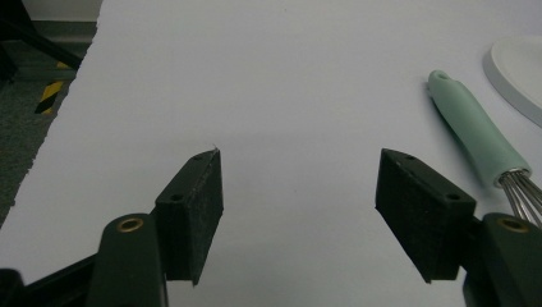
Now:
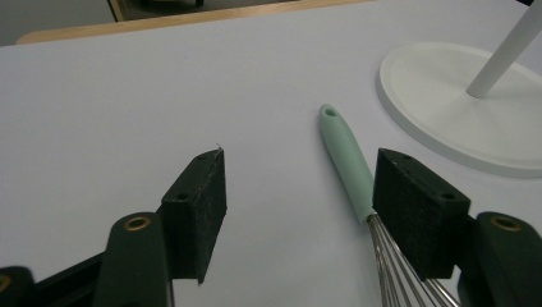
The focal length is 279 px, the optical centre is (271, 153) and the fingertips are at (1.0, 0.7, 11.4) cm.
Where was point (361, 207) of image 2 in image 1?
[491, 165]
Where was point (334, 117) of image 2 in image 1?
[447, 80]
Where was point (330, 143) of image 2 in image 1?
[444, 105]
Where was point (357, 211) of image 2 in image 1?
[482, 172]
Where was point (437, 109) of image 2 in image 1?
out of view
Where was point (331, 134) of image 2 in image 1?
[446, 95]
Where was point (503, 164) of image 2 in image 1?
out of view
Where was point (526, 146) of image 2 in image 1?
out of view
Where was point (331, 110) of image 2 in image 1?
[443, 75]
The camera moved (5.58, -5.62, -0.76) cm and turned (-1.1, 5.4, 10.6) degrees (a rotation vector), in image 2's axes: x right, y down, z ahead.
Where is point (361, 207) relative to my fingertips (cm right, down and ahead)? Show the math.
Same point in image 1: (491, 165)
Lens distortion: small
Corrected for the turn = (491, 165) rotated by (1.1, -5.4, -10.6) degrees = (450, 123)
Disparity in x = 450 - 361 = 89 px
Pixels from centre = 450 - 271 = 179 px
Depth = (focal length * move right - pixels from centre * move ahead) / disparity = (279 * 5.58 - 179 * (-0.76)) / 89 = (1556.82 - (-136.04)) / 89 = 1692.86 / 89 = 19.0 cm
Right of the camera = (x - centre x) * depth / focal length = (361 - 271) * 19.0 / 279 = 6.1 cm
Down from the camera = (y - centre y) * depth / focal length = (207 - 153) * 19.0 / 279 = 3.7 cm
From the fingertips = (right, down, depth) - fingertips = (6.1, 3.7, 19.0) - (1.0, 0.7, 11.4) = (5.1, 3.0, 7.6) cm
Would closing now pinch that exact spot? no
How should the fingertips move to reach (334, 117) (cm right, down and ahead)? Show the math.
Same point in image 1: (447, 80)
Lens distortion: small
Corrected for the turn = (447, 80) rotated by (1.1, -5.4, -10.6) degrees = (397, 51)
Disparity in y = 51 - 117 = -66 px
Pixels from centre = 51 - 153 = -102 px
Depth = (focal length * move down - pixels from centre * move ahead) / disparity = (279 * (-5.62) - (-102) * (-0.76)) / (-66) = (-1567.98 - 77.52) / (-66) = -1645.5 / (-66) = 24.9 cm
Right of the camera = (x - centre x) * depth / focal length = (334 - 271) * 24.9 / 279 = 5.6 cm
Down from the camera = (y - centre y) * depth / focal length = (117 - 153) * 24.9 / 279 = -3.2 cm
From the fingertips = (right, down, depth) - fingertips = (5.6, -3.2, 24.9) - (1.0, 0.7, 11.4) = (4.6, -3.9, 13.5) cm
Would closing now pinch that exact spot? no
